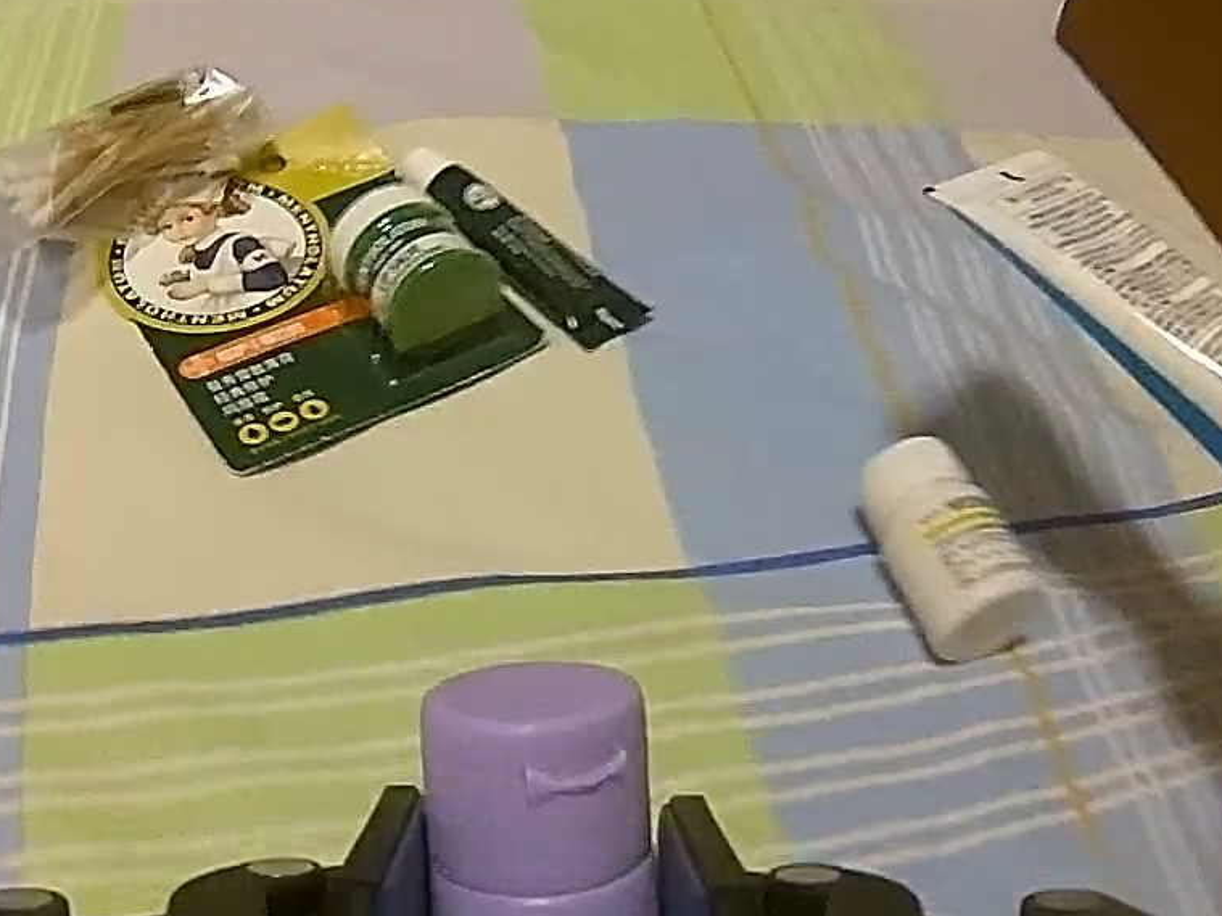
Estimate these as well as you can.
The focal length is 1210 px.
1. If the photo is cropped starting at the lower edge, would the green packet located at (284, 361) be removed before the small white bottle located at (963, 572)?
no
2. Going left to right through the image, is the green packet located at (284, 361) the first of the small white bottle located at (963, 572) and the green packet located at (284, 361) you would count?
yes
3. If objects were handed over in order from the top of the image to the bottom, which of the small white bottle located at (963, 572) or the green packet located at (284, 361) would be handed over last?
the small white bottle
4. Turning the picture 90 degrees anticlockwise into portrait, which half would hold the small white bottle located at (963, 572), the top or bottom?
top
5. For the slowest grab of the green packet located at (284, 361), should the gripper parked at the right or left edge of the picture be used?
right
